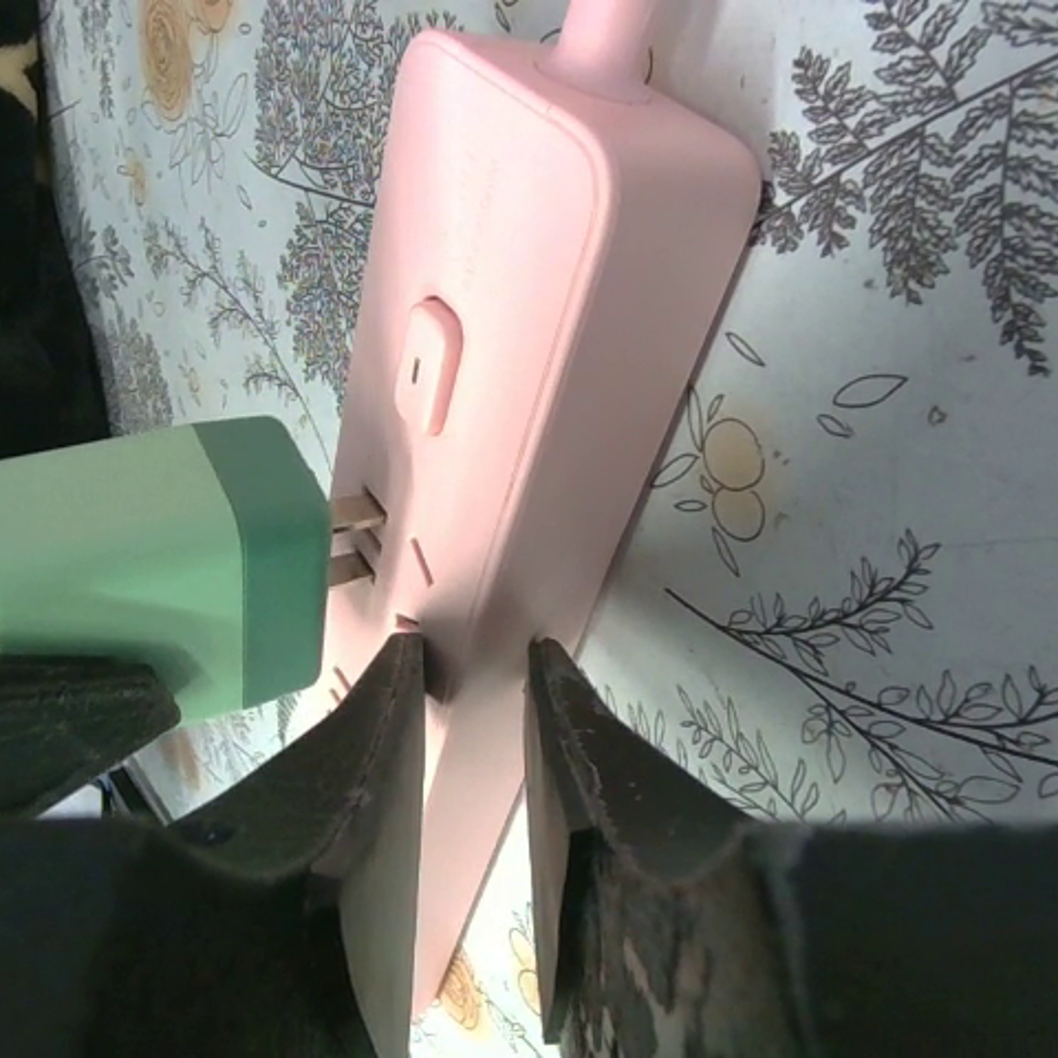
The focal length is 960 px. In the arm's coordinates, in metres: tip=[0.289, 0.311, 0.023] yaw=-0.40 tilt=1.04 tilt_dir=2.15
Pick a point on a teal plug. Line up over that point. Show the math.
Teal plug: pixel (148, 538)
Spot straight below the gripper: (581, 623)
Error right in the picture ≈ -0.005 m
Error up in the picture ≈ 0.028 m
Picture right, in the arm's axes = (cos(yaw), sin(yaw)) = (cos(-0.40), sin(-0.40)) = (0.921, -0.389)
Picture up, in the arm's axes = (-sin(yaw), cos(yaw)) = (0.389, 0.921)
Move = error right · picture right + error up · picture up = -0.005 · (0.921, -0.389) + 0.028 · (0.389, 0.921) = (0.006, 0.028) m
Goal = tip + move = (0.289, 0.311) + (0.006, 0.028) = (0.295, 0.339) m
Length of the move = √(0.006² + 0.028²) = 0.029 m
Lined up already (within 0.02 m)? 0.029 ≥ 0.02, so no
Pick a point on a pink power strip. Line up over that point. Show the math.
Pink power strip: pixel (563, 214)
Spot straight below the gripper: (581, 623)
Error right in the picture ≈ 0.027 m
Error up in the picture ≈ 0.067 m
Picture right, in the arm's axes = (cos(yaw), sin(yaw)) = (cos(-0.40), sin(-0.40)) = (0.921, -0.389)
Picture up, in the arm's axes = (-sin(yaw), cos(yaw)) = (0.389, 0.921)
Move = error right · picture right + error up · picture up = 0.027 · (0.921, -0.389) + 0.067 · (0.389, 0.921) = (0.051, 0.051) m
Goal = tip + move = (0.289, 0.311) + (0.051, 0.051) = (0.340, 0.362) m
Length of the move = √(0.051² + 0.051²) = 0.072 m
Lined up already (within 0.02 m)? 0.072 ≥ 0.02, so no
